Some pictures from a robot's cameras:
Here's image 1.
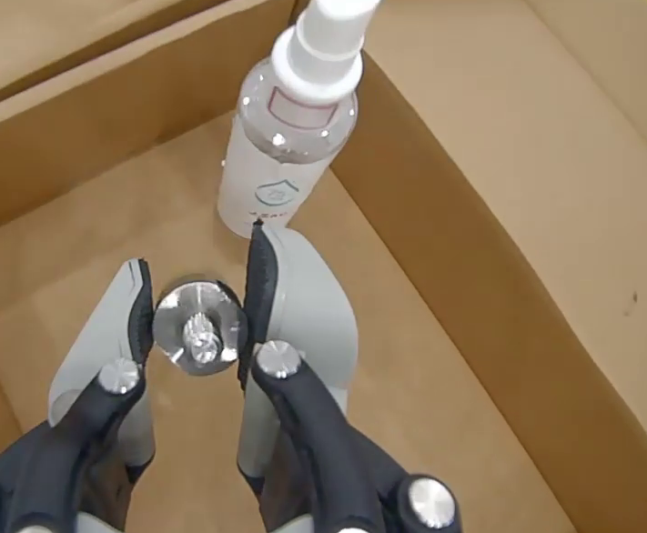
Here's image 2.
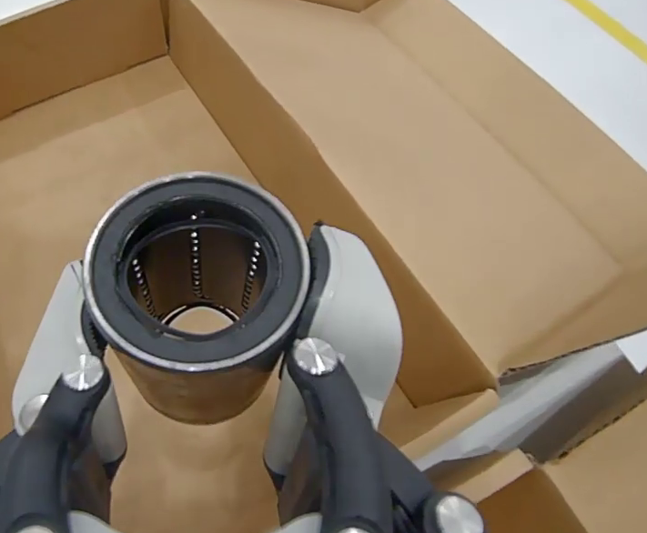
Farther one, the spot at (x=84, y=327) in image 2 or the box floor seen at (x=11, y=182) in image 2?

The box floor seen at (x=11, y=182) in image 2

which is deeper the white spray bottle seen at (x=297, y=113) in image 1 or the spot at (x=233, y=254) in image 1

The spot at (x=233, y=254) in image 1

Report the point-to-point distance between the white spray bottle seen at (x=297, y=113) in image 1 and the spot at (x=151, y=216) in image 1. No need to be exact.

Around 12 cm

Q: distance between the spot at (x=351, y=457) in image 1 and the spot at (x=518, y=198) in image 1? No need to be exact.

Around 16 cm

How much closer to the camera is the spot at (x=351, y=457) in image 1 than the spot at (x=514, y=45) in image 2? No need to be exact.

132 cm

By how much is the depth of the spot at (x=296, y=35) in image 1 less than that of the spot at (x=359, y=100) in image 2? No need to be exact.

16 cm

